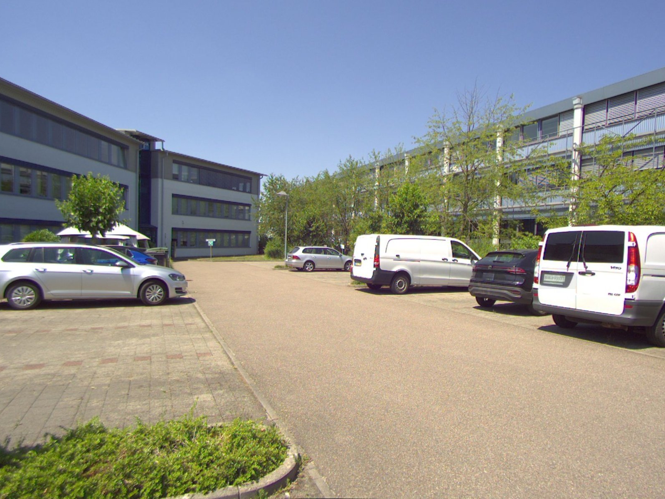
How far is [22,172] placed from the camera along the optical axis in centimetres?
2837

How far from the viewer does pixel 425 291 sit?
42.8 ft

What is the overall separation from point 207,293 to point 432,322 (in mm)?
6801

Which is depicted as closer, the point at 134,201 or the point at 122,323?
the point at 122,323

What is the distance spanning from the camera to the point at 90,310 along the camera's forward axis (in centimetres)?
894

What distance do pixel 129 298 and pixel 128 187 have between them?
27.7 meters

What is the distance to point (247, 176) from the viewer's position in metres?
50.6

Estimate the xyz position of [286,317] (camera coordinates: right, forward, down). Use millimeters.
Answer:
(-932, 8222, 1322)

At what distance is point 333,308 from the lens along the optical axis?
9.49 metres

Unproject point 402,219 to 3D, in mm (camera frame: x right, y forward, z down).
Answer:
(2759, 16132, -1127)

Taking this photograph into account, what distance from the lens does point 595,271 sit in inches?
261

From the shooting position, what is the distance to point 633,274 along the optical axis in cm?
618

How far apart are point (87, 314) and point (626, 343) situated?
964cm

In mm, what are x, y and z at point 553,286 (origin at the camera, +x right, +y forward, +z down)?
(3928, 7297, 636)

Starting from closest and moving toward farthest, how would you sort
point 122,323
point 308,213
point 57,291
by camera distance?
point 122,323 < point 57,291 < point 308,213

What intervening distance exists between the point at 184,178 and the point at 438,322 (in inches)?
1525

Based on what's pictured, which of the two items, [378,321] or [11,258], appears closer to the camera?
[378,321]

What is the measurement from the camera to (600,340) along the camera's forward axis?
6.62m

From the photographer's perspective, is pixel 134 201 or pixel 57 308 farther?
pixel 134 201

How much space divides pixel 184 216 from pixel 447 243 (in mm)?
33680

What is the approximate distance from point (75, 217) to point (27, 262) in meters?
2.89

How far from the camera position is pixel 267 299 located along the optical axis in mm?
10763

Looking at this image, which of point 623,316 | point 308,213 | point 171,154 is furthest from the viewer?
point 171,154
